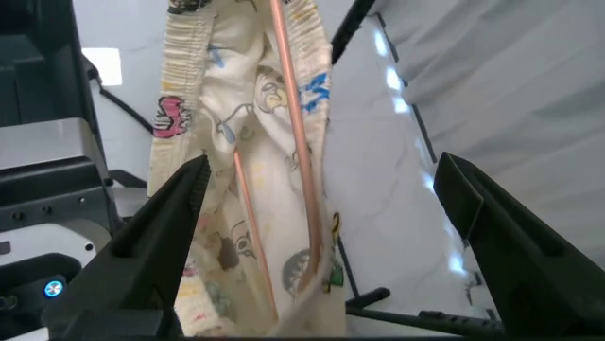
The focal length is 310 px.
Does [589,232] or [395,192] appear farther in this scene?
[395,192]

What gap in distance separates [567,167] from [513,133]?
196mm

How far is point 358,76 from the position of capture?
4.724 feet

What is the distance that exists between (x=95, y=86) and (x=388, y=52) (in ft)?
4.248

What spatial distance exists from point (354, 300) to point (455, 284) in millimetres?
462

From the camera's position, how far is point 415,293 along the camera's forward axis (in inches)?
46.83

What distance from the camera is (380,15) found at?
157.9 cm

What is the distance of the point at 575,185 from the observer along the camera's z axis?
95.3 centimetres

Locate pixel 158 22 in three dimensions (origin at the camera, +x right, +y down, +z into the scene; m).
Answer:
(-0.572, -0.596, 1.228)

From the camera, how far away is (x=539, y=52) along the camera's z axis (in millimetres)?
987

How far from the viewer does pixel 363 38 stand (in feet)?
5.001

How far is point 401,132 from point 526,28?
577 mm

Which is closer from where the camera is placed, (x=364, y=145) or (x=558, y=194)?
(x=558, y=194)

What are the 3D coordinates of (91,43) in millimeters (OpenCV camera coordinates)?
(-769, -467, 1116)

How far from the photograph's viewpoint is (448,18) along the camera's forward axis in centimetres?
124.0

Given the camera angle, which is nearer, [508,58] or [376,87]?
[508,58]

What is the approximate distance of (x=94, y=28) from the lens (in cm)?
113.7

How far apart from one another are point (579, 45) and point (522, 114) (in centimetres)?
24.5

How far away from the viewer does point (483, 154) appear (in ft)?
3.880

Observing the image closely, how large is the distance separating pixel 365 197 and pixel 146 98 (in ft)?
3.016

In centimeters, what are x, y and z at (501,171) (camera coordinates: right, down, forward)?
(76.5, 0.8, 114.7)
